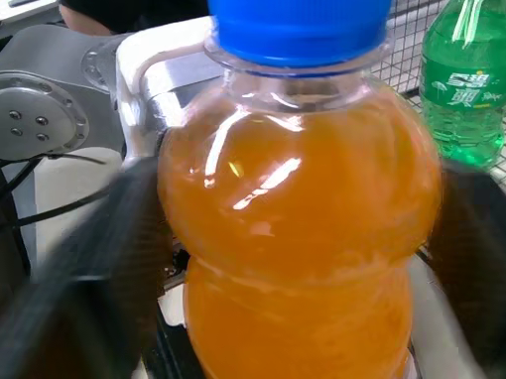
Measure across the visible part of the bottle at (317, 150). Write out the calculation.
Physical span ≈ 5.6 cm
Opposite edges: (161, 150), (436, 150)
Span in pixels = 436 - 161 = 275 px
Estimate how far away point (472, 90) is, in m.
0.247
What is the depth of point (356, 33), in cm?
5.7
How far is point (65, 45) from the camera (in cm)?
20.2
